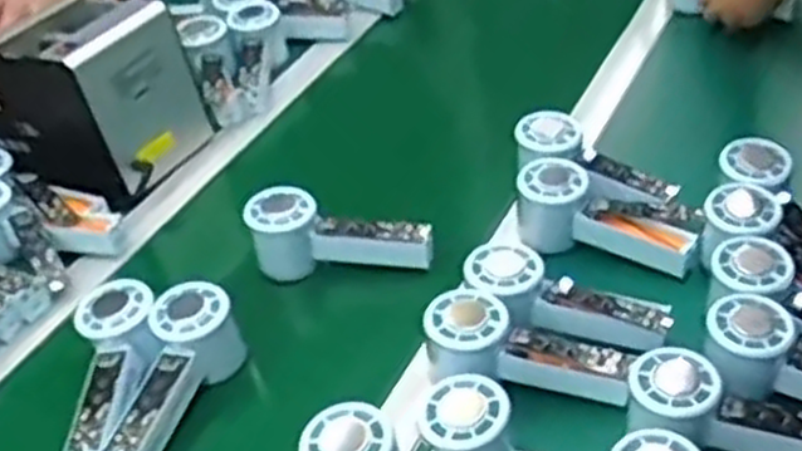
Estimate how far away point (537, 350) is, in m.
0.642
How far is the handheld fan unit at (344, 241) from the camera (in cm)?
78.8
